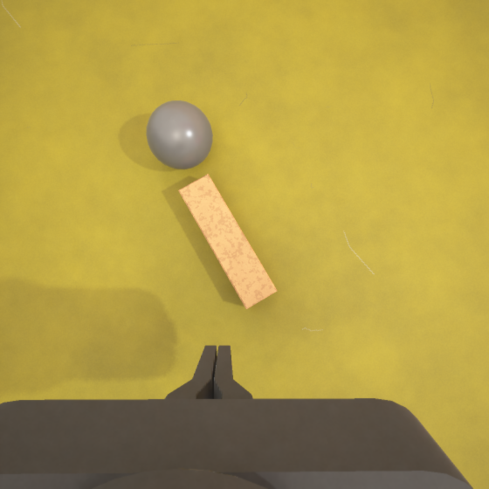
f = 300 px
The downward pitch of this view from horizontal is 82 degrees.
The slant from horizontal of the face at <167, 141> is 38 degrees.
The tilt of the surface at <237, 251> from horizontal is 0 degrees.
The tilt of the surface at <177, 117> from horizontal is 9 degrees.
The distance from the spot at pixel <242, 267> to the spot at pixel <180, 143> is 8cm.
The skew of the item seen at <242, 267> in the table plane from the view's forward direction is 26 degrees.
